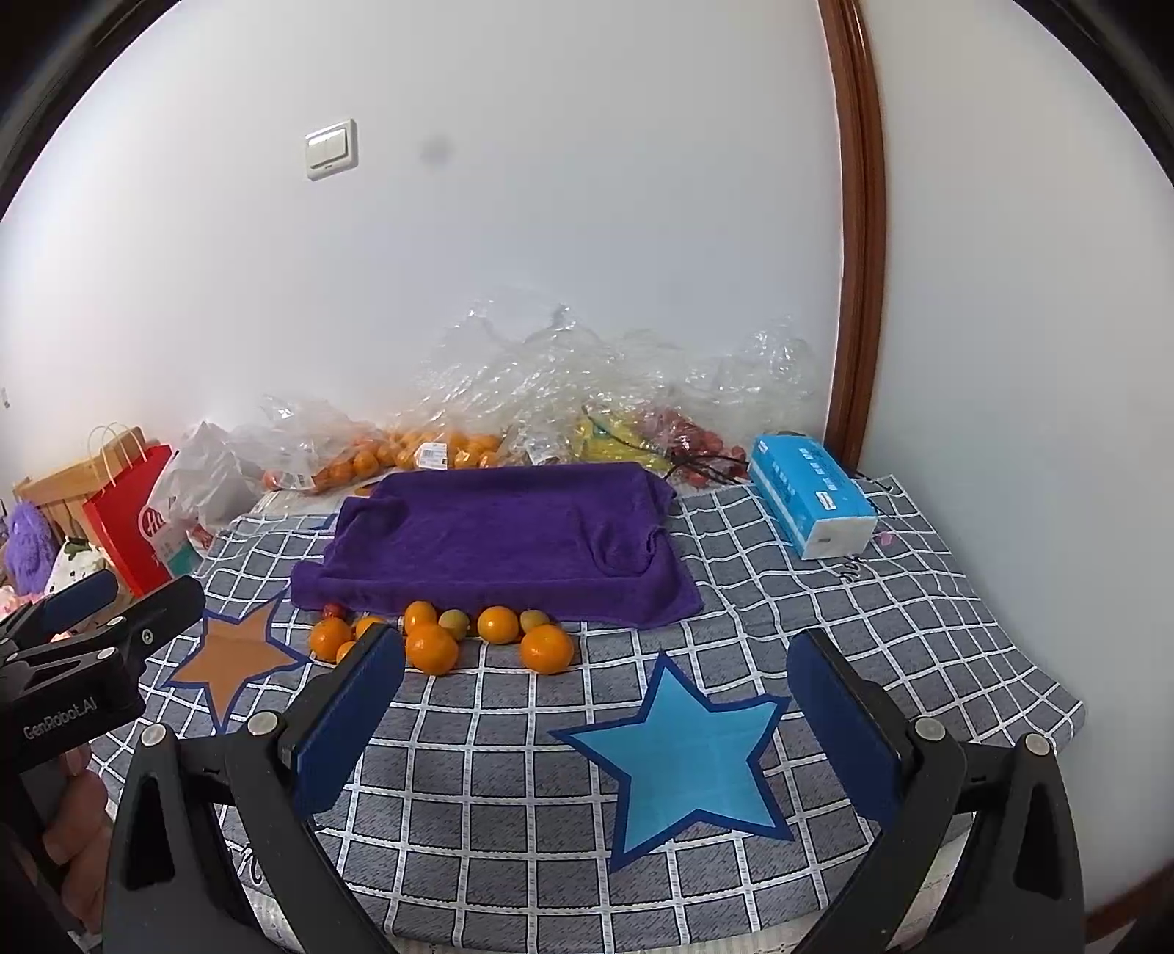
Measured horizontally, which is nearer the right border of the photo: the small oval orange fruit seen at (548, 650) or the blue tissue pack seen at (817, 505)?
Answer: the blue tissue pack
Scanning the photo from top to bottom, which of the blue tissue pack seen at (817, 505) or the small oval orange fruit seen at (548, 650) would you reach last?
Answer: the small oval orange fruit
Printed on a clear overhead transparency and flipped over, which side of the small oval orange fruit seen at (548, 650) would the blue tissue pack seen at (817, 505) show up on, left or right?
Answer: left
